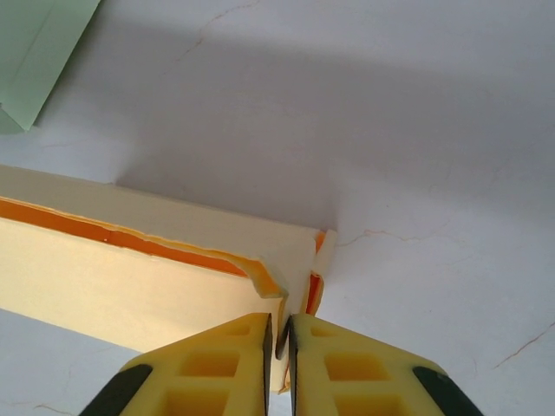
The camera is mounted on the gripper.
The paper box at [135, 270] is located 0.055m from the end effector's fingertips.
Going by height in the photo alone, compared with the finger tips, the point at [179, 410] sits lower.
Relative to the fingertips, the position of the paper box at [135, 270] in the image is higher.
